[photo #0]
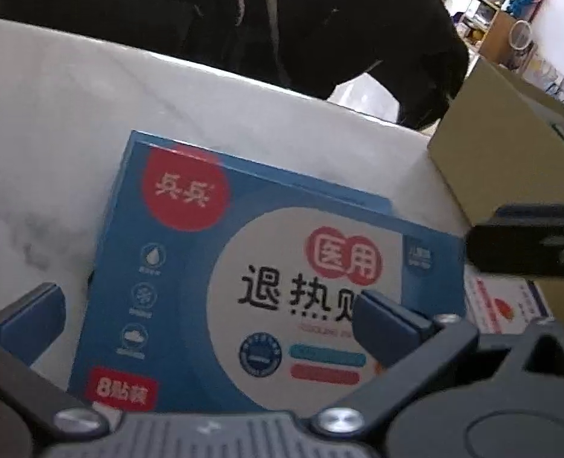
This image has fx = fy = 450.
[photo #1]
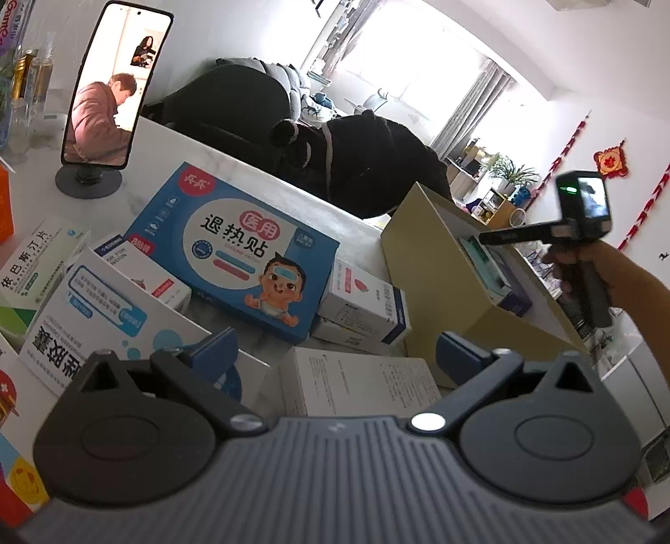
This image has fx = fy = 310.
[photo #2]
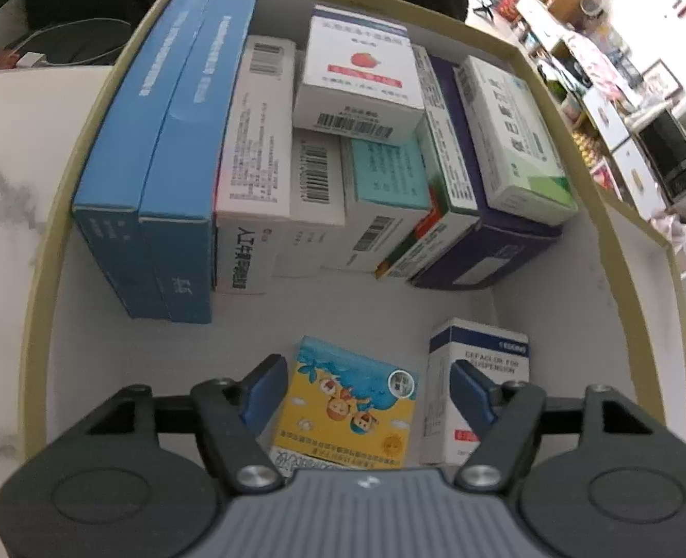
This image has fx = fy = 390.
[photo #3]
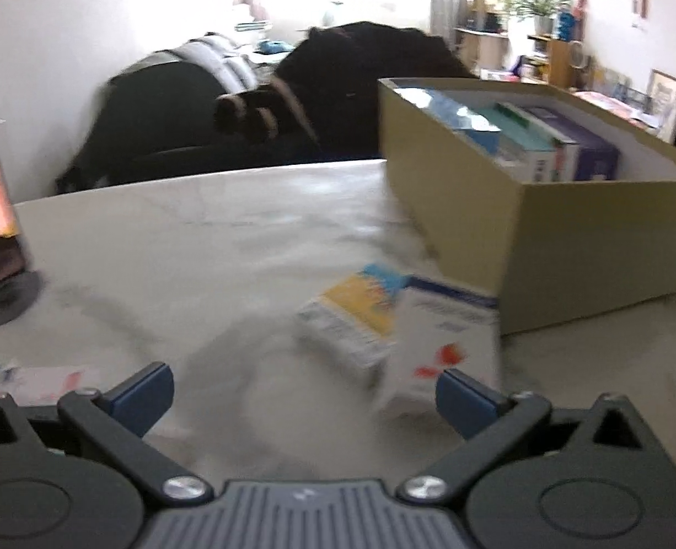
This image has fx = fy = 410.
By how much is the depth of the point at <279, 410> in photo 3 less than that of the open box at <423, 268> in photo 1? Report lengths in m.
0.134 metres.

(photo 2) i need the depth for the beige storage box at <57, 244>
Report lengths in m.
Around 0.085 metres.

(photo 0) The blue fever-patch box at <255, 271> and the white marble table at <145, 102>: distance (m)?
Around 0.195 metres.

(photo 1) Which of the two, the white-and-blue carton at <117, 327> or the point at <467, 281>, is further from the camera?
The point at <467, 281>.

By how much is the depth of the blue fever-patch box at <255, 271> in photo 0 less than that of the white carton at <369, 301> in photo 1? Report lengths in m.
0.098 metres.

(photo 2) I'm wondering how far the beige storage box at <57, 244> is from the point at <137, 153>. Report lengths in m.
Around 0.038 metres.

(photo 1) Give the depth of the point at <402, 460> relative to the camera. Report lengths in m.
Around 0.048 metres.

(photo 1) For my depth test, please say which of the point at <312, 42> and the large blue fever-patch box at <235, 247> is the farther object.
The point at <312, 42>.

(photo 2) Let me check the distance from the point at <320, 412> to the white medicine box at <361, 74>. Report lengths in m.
Around 0.155 metres.

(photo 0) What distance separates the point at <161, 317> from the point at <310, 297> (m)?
Around 0.060 metres.

